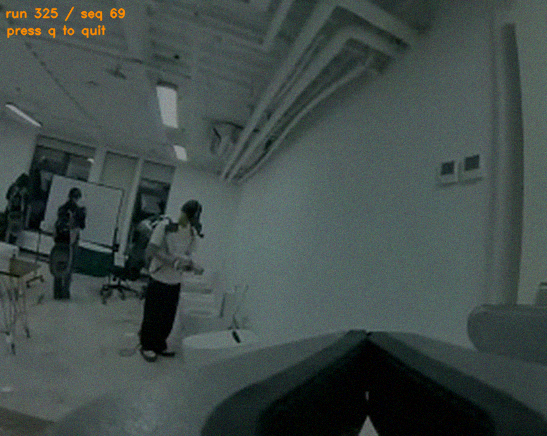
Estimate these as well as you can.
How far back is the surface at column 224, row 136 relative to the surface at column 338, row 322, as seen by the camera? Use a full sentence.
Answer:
The extra depth of the surface at column 224, row 136 over the surface at column 338, row 322 is 2.28 meters.
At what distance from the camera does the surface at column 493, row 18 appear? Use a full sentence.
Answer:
The range from the camera to the surface at column 493, row 18 is 0.69 meters.
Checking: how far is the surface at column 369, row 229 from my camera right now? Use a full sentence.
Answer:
From the lens, the surface at column 369, row 229 is about 1.31 meters away.
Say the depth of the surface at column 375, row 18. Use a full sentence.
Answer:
Seen from the camera, the surface at column 375, row 18 lies at a depth of 1.08 meters.
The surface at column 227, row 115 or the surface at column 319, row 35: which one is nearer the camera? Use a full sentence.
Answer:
Of the surface at column 227, row 115 and the surface at column 319, row 35, nearest the camera position is the surface at column 319, row 35.
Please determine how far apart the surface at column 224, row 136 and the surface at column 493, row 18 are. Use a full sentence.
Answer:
The surface at column 224, row 136 and the surface at column 493, row 18 are 3.35 meters apart.
